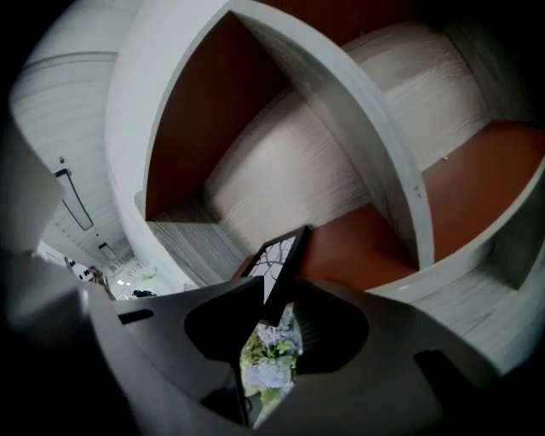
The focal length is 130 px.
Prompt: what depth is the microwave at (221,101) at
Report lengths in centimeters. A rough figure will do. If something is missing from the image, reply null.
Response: null

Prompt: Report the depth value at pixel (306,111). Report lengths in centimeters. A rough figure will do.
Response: 15 cm

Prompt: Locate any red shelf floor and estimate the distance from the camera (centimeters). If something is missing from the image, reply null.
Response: (375,246), 10 cm

